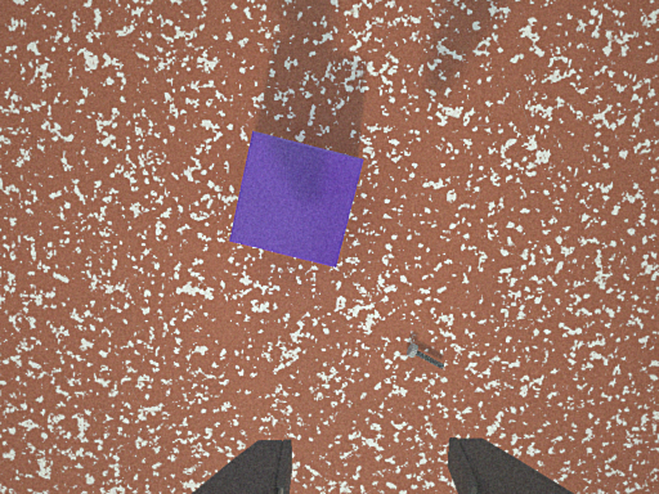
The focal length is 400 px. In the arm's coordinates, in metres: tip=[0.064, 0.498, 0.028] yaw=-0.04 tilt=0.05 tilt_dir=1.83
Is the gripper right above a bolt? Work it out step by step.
Bolt: pixel (415, 351)
Where the gripper would land: (353, 319)
Gap right in the image ≈ 0.032 m
Gap up in the image ≈ -0.016 m
Image right, in the arm's axes = (cos(yaw), sin(yaw)) = (cos(-0.04), sin(-0.04)) = (0.999, -0.040)
Image up, in the arm's axes = (-sin(yaw), cos(yaw)) = (0.040, 0.999)
Move = gap right · image right + gap up · image up = 0.032 · (0.999, -0.040) + (-0.016) · (0.040, 0.999) = (0.031, -0.017) m
Target = tip + move = (0.064, 0.498) + (0.031, -0.017) = (0.095, 0.481) m
Distance to move = √(0.031² + (-0.017)²) = 0.035 m
Lined up (within 0.02 m)? 0.035 ≥ 0.02, so no
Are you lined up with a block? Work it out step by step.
Block: pixel (295, 198)
Where the gripper would land: (353, 319)
Gap right in the image ≈ -0.025 m
Gap up in the image ≈ 0.065 m
Image right, in the arm's axes = (cos(yaw), sin(yaw)) = (cos(-0.04), sin(-0.04)) = (0.999, -0.040)
Image up, in the arm's axes = (-sin(yaw), cos(yaw)) = (0.040, 0.999)
Move = gap right · image right + gap up · image up = -0.025 · (0.999, -0.040) + 0.065 · (0.040, 0.999) = (-0.022, 0.066) m
Target = tip + move = (0.064, 0.498) + (-0.022, 0.066) = (0.042, 0.564) m
Distance to move = √((-0.022)² + 0.066²) = 0.070 m
Lined up (within 0.02 m)? 0.070 ≥ 0.02, so no
